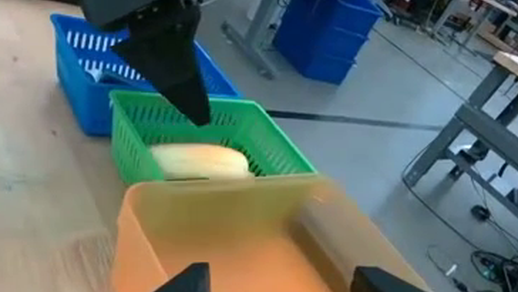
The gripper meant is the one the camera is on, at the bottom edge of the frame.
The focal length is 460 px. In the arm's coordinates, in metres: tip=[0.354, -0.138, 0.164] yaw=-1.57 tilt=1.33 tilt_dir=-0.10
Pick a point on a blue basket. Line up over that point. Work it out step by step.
Blue basket: pixel (78, 63)
Where the gripper would land: below the picture
Gap right in the picture ≈ -0.110 m
Gap up in the picture ≈ 0.286 m
Picture right, in the arm's axes = (cos(yaw), sin(yaw)) = (cos(-1.57), sin(-1.57)) = (0.001, -1.000)
Picture up, in the arm's axes = (-sin(yaw), cos(yaw)) = (1.000, 0.001)
Move = gap right × picture right + gap up × picture up = -0.110 × (0.001, -1.000) + 0.286 × (1.000, 0.001) = (0.286, 0.110) m
Target = tip + move = (0.354, -0.138) + (0.286, 0.110) = (0.640, -0.028) m
Length of the move = √(0.286² + 0.110²) = 0.306 m
Lined up before the move (within 0.02 m)? 0.306 ≥ 0.02, so no
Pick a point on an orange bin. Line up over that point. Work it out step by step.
Orange bin: pixel (278, 230)
Where the gripper would land: below the picture
Gap right in the picture ≈ 0.085 m
Gap up in the picture ≈ 0.223 m
Picture right, in the arm's axes = (cos(yaw), sin(yaw)) = (cos(-1.57), sin(-1.57)) = (0.001, -1.000)
Picture up, in the arm's axes = (-sin(yaw), cos(yaw)) = (1.000, 0.001)
Move = gap right × picture right + gap up × picture up = 0.085 × (0.001, -1.000) + 0.223 × (1.000, 0.001) = (0.223, -0.085) m
Target = tip + move = (0.354, -0.138) + (0.223, -0.085) = (0.577, -0.223) m
Length of the move = √(0.223² + (-0.085)²) = 0.239 m
Lined up before the move (within 0.02 m)? 0.239 ≥ 0.02, so no
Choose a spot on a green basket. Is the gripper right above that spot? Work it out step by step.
Green basket: pixel (148, 121)
Where the gripper would land: below the picture
Gap right in the picture ≈ -0.043 m
Gap up in the picture ≈ 0.277 m
Picture right, in the arm's axes = (cos(yaw), sin(yaw)) = (cos(-1.57), sin(-1.57)) = (0.001, -1.000)
Picture up, in the arm's axes = (-sin(yaw), cos(yaw)) = (1.000, 0.001)
Move = gap right × picture right + gap up × picture up = -0.043 × (0.001, -1.000) + 0.277 × (1.000, 0.001) = (0.277, 0.043) m
Target = tip + move = (0.354, -0.138) + (0.277, 0.043) = (0.631, -0.095) m
Length of the move = √(0.277² + 0.043²) = 0.280 m
Lined up (within 0.02 m)? 0.280 ≥ 0.02, so no
